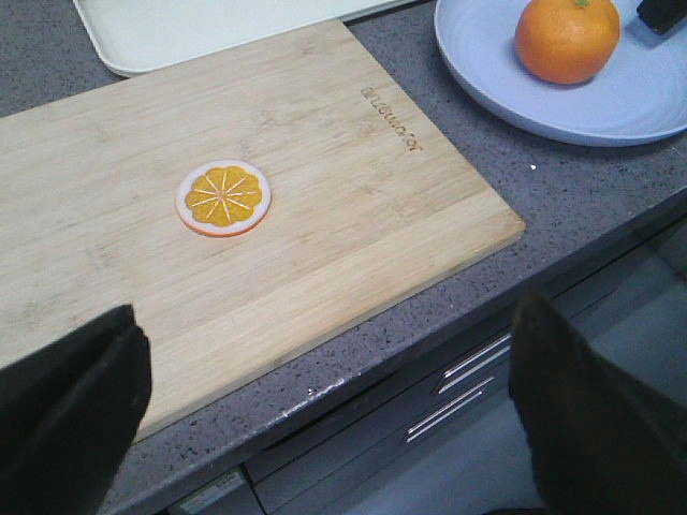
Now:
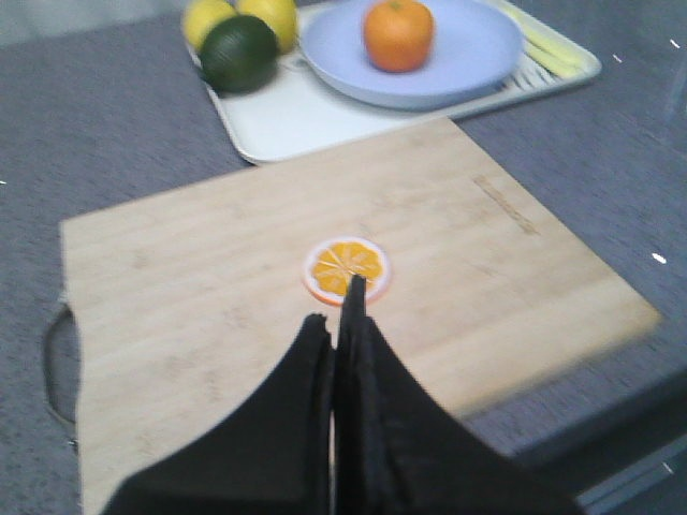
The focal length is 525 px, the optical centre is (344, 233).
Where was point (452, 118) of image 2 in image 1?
[343, 20]
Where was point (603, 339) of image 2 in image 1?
[474, 253]
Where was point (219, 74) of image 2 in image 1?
out of view
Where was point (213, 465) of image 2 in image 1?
on the gripper
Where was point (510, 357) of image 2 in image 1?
[385, 277]
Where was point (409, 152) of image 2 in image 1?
[294, 61]
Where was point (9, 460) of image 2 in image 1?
out of view
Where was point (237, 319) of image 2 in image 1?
[104, 256]
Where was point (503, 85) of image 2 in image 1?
out of view
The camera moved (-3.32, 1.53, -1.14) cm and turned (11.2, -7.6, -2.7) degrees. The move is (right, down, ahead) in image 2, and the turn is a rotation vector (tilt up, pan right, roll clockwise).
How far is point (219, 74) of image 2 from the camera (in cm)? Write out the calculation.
In image 1: out of view, so can't triangulate
Depth ≈ 50.7 cm
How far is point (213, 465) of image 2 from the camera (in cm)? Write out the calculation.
In image 1: it moves with the camera, so can't triangulate
Depth ≈ 5.9 cm
